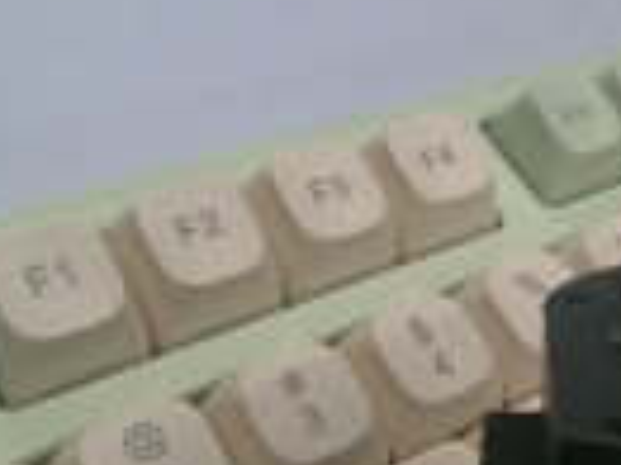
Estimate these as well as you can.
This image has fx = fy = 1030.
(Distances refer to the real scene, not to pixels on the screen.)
| d(the spot at x=144, y=410, the spot at x=523, y=7) | 17.0 cm |
| the spot at x=130, y=400 distance from viewpoint | 12.8 cm |
| the spot at x=92, y=215 camera range | 14.0 cm |
